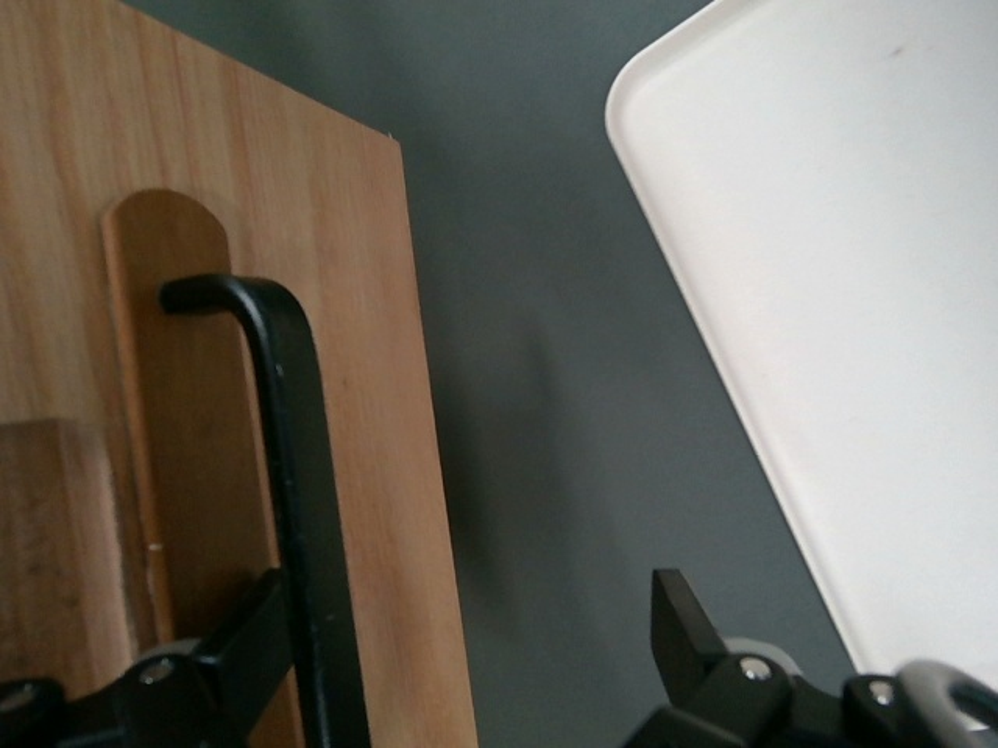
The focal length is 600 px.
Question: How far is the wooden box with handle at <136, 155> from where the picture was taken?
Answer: 5.6 in

